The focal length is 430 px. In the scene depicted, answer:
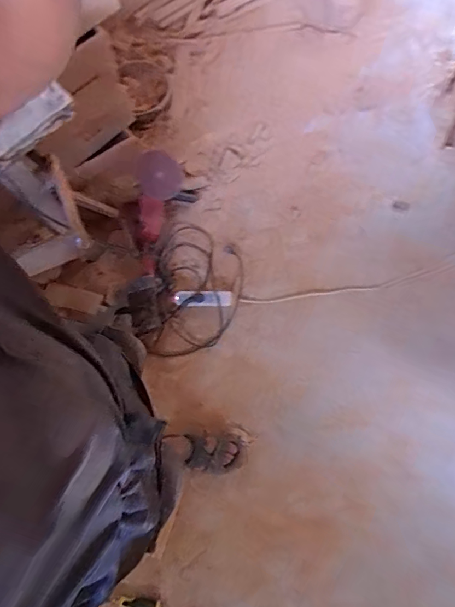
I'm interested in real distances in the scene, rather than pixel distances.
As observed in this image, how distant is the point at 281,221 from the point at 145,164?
22.36 inches

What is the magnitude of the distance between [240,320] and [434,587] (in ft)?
3.19

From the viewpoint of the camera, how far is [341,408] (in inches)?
55.44

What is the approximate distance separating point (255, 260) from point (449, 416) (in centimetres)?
83.1

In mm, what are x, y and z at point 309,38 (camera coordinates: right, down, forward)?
(370, -1200, 1946)

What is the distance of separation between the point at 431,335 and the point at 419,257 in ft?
0.96

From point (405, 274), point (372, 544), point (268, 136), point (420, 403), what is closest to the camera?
point (372, 544)

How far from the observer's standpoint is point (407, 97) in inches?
71.31

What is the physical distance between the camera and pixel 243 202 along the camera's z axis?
1683 mm

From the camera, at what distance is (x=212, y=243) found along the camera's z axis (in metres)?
1.62

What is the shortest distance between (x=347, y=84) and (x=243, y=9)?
2.120ft

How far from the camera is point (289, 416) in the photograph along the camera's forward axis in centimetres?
142.2

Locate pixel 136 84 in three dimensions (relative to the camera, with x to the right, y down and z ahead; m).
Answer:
(-0.388, -0.933, 1.831)

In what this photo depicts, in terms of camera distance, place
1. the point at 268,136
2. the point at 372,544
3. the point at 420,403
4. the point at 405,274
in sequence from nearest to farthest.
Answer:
the point at 372,544 → the point at 420,403 → the point at 405,274 → the point at 268,136

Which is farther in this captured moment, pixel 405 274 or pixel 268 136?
pixel 268 136

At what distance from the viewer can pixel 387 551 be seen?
1.25 metres

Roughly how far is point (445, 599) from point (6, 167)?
1590 millimetres

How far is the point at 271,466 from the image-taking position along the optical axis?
1.36 m

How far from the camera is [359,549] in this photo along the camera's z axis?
125.6 centimetres

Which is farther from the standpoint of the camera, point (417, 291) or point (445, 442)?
point (417, 291)

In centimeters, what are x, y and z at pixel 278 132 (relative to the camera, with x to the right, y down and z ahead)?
(21.2, -70.8, 178.2)

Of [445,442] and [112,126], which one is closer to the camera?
[445,442]

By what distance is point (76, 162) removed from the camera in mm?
1607
